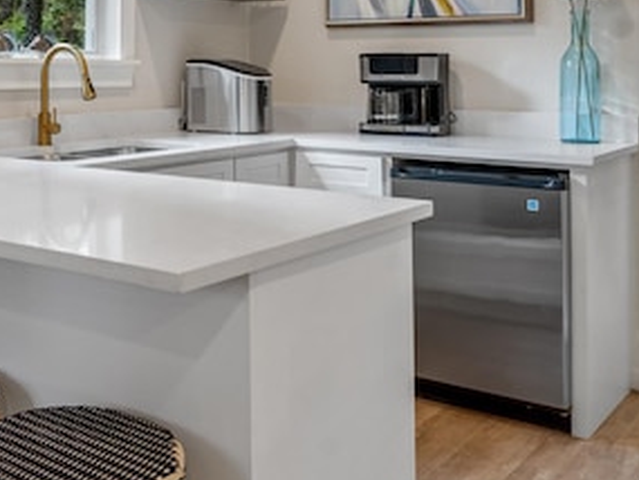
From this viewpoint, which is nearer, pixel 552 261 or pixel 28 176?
pixel 28 176

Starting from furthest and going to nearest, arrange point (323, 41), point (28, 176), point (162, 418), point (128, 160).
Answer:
point (323, 41), point (128, 160), point (28, 176), point (162, 418)

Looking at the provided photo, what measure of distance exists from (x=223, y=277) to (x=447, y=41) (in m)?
2.74

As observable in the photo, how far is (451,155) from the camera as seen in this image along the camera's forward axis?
310 centimetres

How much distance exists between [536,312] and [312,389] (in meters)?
1.72

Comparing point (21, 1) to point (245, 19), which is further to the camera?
point (245, 19)

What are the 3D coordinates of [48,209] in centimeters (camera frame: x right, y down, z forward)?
(-50, -5, 165)

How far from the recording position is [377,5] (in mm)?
3842

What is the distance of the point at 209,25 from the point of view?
398cm

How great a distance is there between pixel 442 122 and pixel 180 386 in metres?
2.43

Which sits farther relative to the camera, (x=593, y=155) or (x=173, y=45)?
(x=173, y=45)

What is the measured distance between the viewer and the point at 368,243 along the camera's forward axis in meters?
1.67

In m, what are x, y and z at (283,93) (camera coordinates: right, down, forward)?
(-0.17, -0.67, 4.17)

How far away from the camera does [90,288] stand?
1.51 m

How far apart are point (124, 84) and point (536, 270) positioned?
1660 millimetres

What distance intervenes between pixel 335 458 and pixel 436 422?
5.28ft

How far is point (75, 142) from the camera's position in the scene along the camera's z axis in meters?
3.24

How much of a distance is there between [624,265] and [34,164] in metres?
2.08

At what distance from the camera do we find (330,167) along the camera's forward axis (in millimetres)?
3425

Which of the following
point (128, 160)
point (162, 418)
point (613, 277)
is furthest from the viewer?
point (613, 277)

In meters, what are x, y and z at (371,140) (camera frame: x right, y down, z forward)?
(0.19, -0.38, 3.51)

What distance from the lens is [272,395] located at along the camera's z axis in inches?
55.7

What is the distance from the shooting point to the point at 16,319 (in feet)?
5.33
